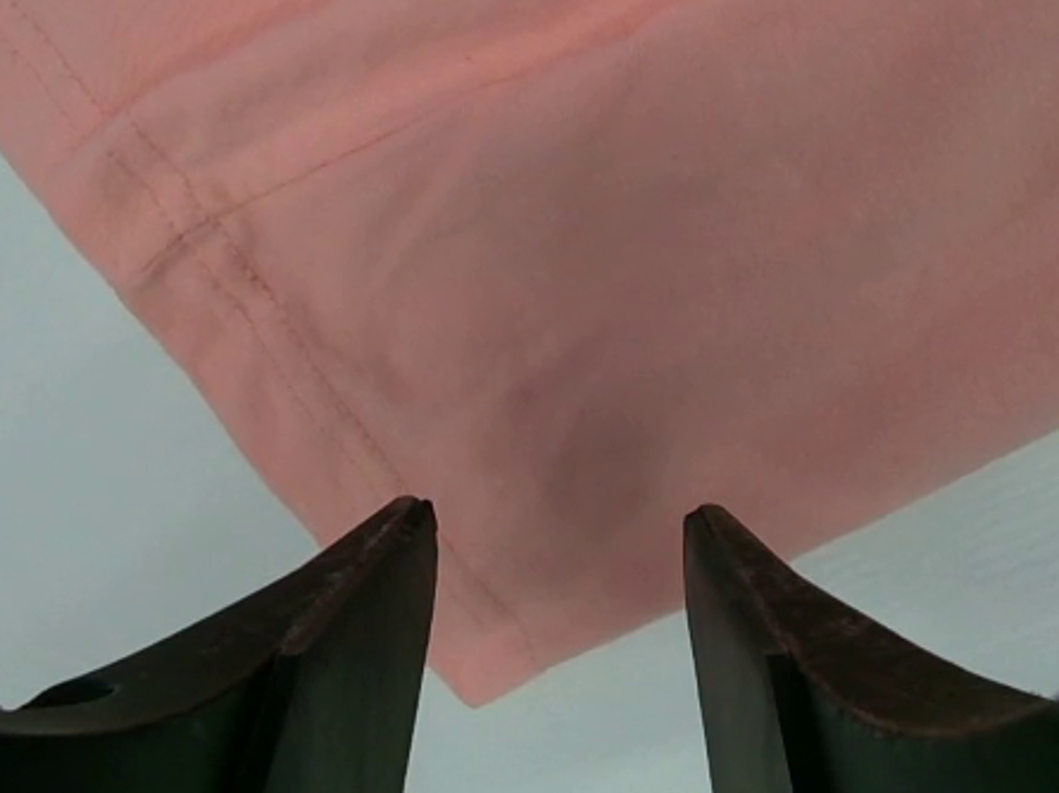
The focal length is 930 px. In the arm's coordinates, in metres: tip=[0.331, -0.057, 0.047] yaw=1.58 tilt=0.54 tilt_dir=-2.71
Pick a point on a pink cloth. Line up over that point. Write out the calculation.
Pink cloth: pixel (565, 184)
Spot straight below the gripper: (594, 444)
Gap right in the picture ≈ -0.004 m
Gap up in the picture ≈ 0.048 m
Picture right, in the arm's axes = (cos(yaw), sin(yaw)) = (cos(1.58), sin(1.58)) = (-0.009, 1.000)
Picture up, in the arm's axes = (-sin(yaw), cos(yaw)) = (-1.000, -0.009)
Move = gap right * picture right + gap up * picture up = -0.004 * (-0.009, 1.000) + 0.048 * (-1.000, -0.009) = (-0.048, -0.004) m
Target = tip + move = (0.331, -0.057) + (-0.048, -0.004) = (0.283, -0.061) m
Distance to move = sqrt((-0.048)^2 + (-0.004)^2) = 0.048 m
Lined up before moving (within 0.02 m)? 0.048 >= 0.02, so no
